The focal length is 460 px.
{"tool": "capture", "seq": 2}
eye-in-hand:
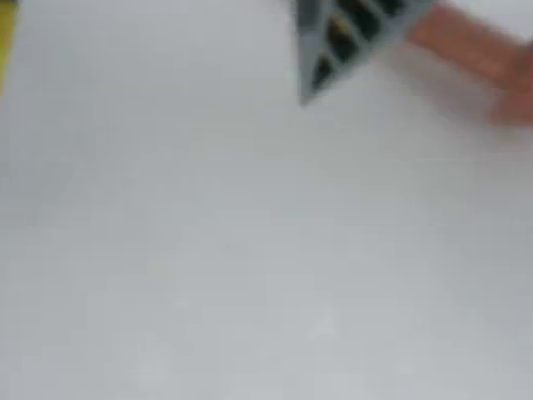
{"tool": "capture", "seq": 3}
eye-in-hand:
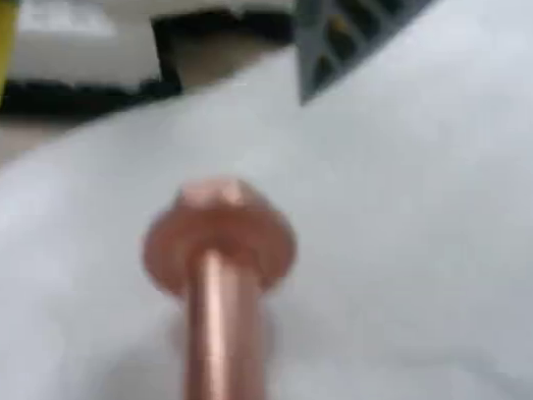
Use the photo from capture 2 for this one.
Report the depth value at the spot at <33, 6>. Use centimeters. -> 15.4
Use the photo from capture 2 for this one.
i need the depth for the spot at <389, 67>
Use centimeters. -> 14.4
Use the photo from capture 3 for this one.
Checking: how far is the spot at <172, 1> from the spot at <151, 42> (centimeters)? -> 1.4
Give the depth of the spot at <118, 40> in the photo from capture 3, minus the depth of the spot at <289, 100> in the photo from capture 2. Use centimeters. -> -2.7
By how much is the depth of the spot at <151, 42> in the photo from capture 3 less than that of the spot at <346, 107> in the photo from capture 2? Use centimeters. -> 2.4
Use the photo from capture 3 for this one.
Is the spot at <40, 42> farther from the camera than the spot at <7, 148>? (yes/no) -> No
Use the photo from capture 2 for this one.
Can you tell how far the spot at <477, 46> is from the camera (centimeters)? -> 12.8
